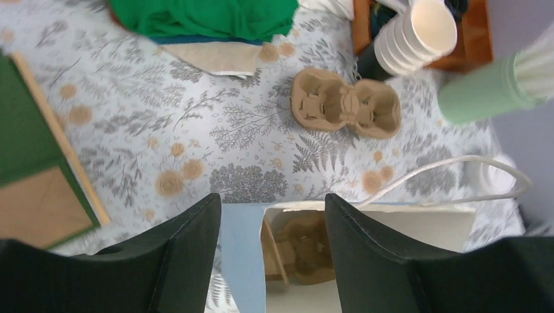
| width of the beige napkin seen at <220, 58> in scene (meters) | 0.05 |
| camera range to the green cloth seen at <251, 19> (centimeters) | 43 |
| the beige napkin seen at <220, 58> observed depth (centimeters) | 45 |
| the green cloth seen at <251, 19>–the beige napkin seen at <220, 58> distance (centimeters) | 8 |
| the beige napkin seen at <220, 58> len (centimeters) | 14 |
